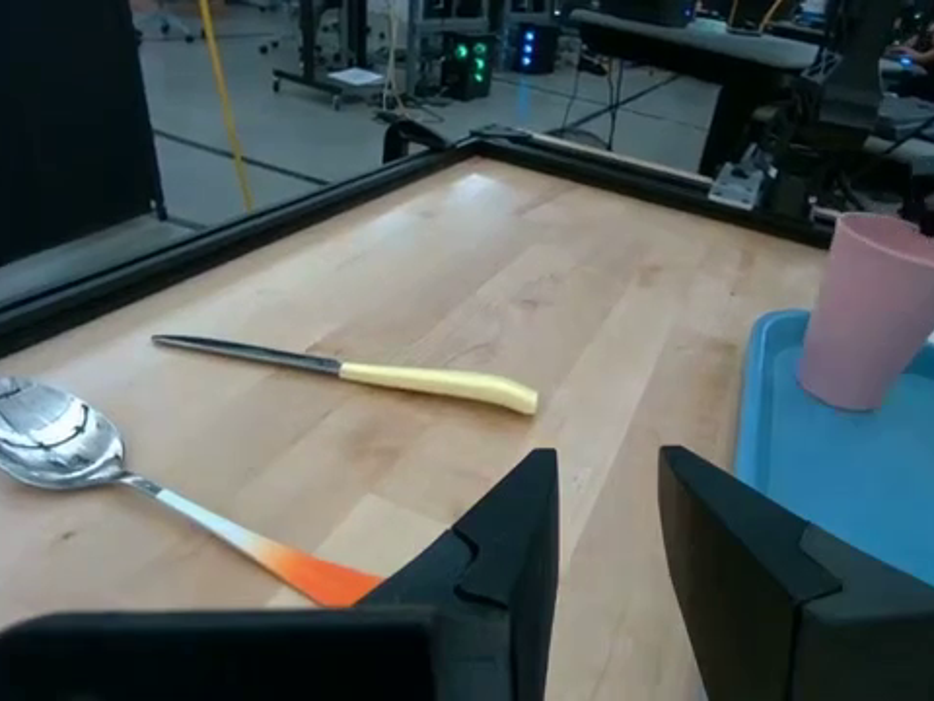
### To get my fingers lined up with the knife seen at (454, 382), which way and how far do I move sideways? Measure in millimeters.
From here, 60 mm left.

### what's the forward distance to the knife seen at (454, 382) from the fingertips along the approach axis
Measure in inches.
Roughly 8.8 in ahead of the tips.

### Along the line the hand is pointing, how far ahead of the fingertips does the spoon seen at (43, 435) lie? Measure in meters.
It's 0.128 m.

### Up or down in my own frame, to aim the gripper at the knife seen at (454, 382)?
Go down.

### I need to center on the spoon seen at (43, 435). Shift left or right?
Hmm, left.

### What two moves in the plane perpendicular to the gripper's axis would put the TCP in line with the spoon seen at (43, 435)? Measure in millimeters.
Move 212 mm left and 60 mm down.

